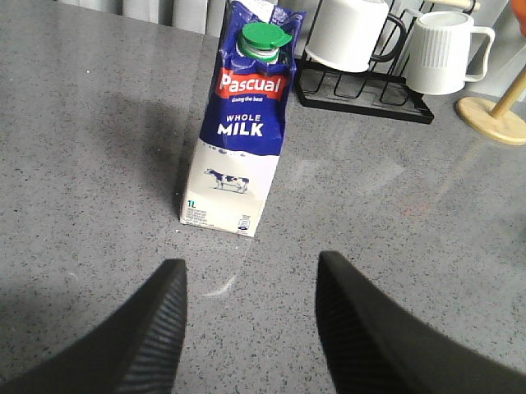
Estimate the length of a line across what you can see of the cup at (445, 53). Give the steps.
Physical span ≈ 11.3 cm
Edge pixels: (408, 45), (486, 63)
Apparent span = √((486 − 408)² + (63 − 45)²) = 80 px
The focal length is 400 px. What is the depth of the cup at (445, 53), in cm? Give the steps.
Distance from the camera = focal length × physical span ÷ apparent span = 400 × 11.3 ÷ 80 = 56.5 cm
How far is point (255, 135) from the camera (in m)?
0.31
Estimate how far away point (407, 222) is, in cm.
46.7
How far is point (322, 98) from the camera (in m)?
0.64
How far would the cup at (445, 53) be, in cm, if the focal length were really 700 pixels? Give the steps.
Distance from the camera = focal length × physical span ÷ apparent span = 700 × 11.3 ÷ 80 = 98.9 cm
